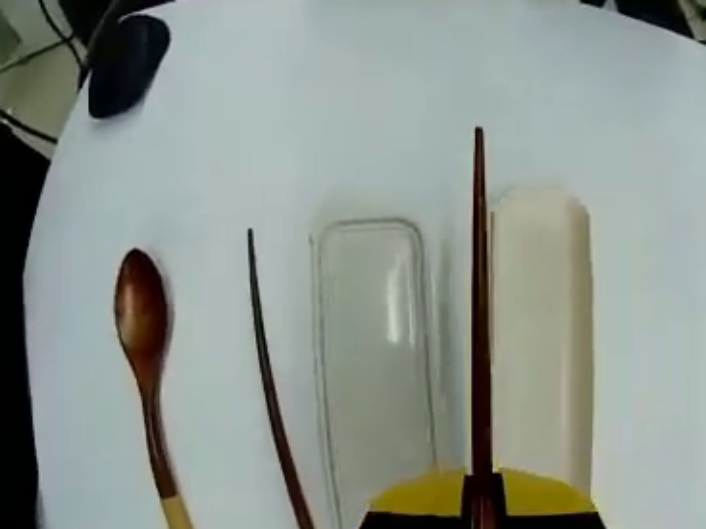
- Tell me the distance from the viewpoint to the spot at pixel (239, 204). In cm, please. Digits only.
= 22.4
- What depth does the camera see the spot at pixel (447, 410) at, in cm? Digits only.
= 18.3
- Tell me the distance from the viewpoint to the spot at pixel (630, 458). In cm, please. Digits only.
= 16.3
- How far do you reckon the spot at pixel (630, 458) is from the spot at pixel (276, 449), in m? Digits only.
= 0.188
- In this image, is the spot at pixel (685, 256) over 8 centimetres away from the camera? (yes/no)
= Yes.
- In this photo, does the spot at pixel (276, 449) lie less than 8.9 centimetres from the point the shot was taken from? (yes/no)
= No.
